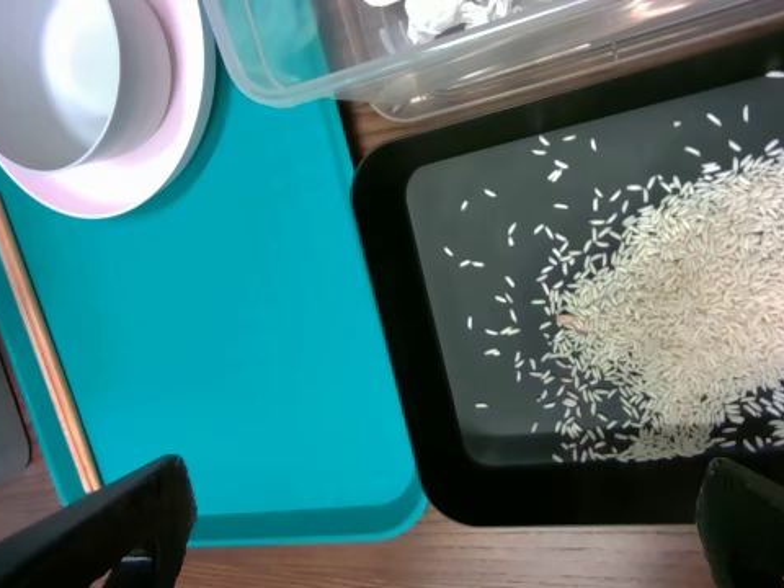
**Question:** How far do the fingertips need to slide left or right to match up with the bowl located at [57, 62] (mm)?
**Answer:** The off-center distance of the bowl from the gripper centerline is 235 millimeters left.

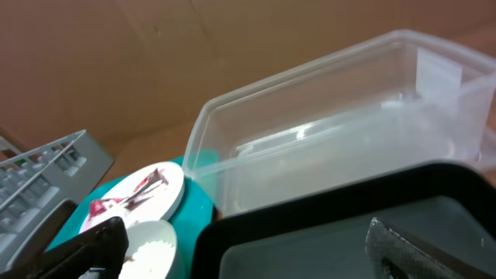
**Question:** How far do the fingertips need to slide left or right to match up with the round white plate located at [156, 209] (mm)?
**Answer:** The off-center distance of the round white plate located at [156, 209] from the gripper centerline is 141 millimeters left.

